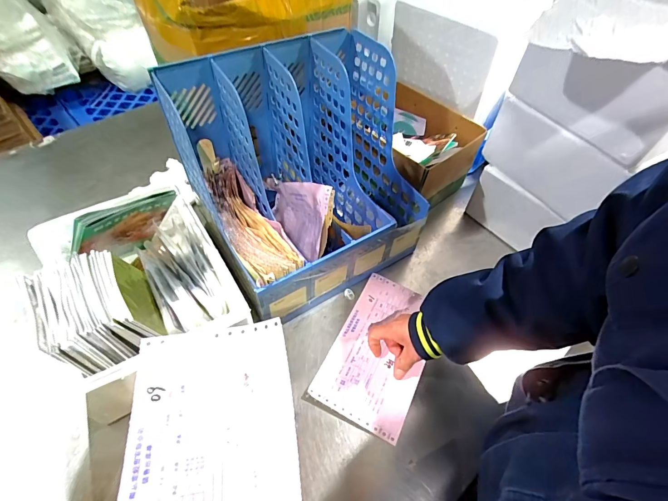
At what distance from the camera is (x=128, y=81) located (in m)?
1.71

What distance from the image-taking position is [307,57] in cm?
53.0

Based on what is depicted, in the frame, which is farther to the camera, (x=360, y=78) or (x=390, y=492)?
(x=360, y=78)

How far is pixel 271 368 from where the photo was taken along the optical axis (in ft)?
1.09

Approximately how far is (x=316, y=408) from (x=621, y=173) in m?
0.53

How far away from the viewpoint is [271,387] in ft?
1.06

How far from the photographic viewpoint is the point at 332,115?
55.4cm

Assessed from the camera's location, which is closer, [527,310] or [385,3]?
[527,310]

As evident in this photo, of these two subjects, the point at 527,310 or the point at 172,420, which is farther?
the point at 527,310

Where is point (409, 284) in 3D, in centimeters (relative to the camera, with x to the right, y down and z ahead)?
(13.7, 6.2, 63.4)

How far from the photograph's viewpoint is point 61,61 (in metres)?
1.51

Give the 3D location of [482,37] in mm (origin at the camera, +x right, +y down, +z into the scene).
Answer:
(258, -370, 606)

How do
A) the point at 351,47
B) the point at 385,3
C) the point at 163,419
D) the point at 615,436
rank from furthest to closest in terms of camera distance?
the point at 385,3 > the point at 351,47 > the point at 163,419 > the point at 615,436

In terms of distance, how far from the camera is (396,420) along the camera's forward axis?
49.0cm

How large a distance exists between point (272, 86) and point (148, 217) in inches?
10.30

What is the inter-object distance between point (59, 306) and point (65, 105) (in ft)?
5.79

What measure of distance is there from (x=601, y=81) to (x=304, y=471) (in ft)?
2.05

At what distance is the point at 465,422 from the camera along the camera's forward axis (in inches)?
19.25

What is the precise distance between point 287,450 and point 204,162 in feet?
1.42

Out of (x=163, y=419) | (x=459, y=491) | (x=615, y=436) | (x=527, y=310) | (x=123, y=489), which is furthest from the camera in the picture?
(x=459, y=491)

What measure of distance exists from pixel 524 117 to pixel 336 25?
332 millimetres

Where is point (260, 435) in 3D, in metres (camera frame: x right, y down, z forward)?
(-0.065, 0.163, 0.307)

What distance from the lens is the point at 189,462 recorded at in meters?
0.29
